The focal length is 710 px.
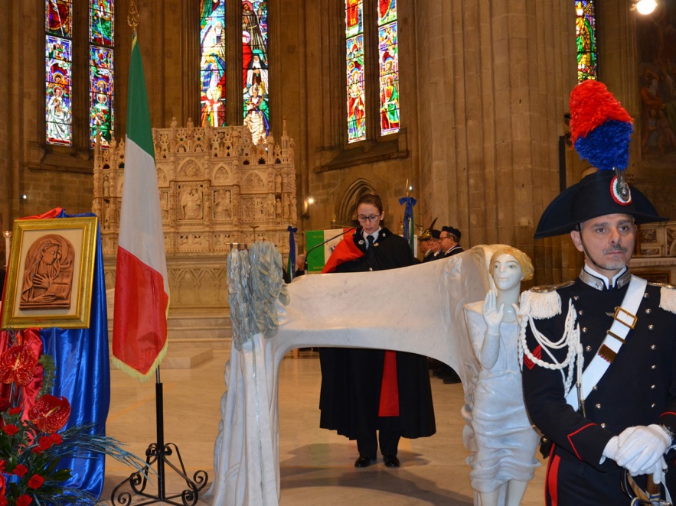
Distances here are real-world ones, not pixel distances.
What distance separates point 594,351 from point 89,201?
18134mm

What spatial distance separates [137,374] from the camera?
352 centimetres

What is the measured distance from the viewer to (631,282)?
1.83m

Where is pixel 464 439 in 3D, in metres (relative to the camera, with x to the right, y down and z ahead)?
(0.52, 0.77, 2.93)

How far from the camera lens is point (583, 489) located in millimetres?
1806

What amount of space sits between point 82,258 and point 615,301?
9.25ft

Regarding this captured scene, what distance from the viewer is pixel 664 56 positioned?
14.3 m

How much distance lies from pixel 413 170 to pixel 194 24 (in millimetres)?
7846

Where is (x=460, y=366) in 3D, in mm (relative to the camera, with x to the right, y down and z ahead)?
(509, 473, 2977)

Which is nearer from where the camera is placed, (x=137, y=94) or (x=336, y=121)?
(x=137, y=94)

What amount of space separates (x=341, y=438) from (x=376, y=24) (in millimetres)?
14448

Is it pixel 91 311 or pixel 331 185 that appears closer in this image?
pixel 91 311

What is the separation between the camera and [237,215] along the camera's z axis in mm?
12483

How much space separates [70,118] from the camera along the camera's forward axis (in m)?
18.4

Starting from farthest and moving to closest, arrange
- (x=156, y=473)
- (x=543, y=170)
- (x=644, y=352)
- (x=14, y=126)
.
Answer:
(x=14, y=126), (x=543, y=170), (x=156, y=473), (x=644, y=352)

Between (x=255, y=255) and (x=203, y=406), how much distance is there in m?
3.29

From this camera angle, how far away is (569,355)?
1807 mm

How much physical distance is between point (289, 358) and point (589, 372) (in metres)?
8.72

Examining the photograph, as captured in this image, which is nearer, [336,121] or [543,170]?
[543,170]

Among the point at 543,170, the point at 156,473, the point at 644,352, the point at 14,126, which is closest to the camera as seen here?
the point at 644,352

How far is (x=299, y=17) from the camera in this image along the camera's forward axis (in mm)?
18871

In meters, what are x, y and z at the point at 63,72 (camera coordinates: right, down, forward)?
(-7.11, -4.70, 18.33)

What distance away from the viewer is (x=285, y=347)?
11.1 feet
